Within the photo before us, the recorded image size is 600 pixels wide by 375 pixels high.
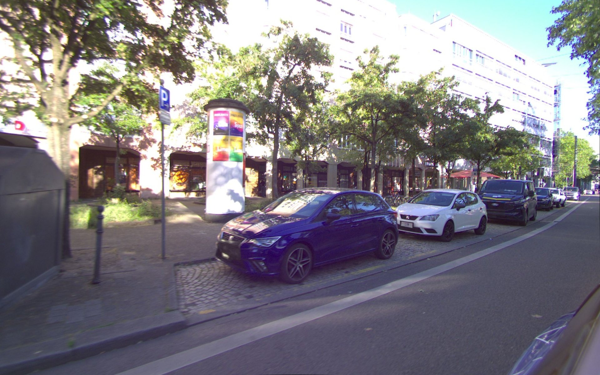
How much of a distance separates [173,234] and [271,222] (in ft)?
14.3

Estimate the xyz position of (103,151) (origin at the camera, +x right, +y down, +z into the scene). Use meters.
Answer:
(-13.62, -2.19, 21.96)

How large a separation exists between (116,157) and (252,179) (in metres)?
10.8

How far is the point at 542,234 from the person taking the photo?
1016cm

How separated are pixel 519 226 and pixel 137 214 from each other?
561 inches

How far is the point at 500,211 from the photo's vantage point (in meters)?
12.8

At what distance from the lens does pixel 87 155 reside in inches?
836

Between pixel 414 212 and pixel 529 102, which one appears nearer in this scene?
pixel 414 212

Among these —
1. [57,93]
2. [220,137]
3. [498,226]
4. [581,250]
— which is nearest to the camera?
[57,93]

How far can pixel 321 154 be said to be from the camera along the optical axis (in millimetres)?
29455

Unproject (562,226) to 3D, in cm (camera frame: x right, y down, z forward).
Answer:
(1069, 163, 1246)

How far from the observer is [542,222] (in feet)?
44.2

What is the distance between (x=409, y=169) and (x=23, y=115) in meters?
36.1

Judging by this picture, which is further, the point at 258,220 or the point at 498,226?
the point at 498,226

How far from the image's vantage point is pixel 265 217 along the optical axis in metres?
5.24

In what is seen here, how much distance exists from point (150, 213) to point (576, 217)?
20.3 meters

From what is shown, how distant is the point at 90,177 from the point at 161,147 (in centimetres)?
523

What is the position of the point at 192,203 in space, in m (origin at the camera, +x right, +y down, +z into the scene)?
(-6.24, 1.12, 18.59)

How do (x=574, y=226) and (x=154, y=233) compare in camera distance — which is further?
(x=574, y=226)

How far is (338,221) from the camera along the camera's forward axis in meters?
5.44

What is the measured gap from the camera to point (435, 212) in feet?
28.2

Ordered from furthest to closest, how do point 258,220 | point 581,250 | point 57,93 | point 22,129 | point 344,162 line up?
point 344,162 > point 22,129 > point 581,250 > point 57,93 > point 258,220

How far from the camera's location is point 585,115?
3290 cm
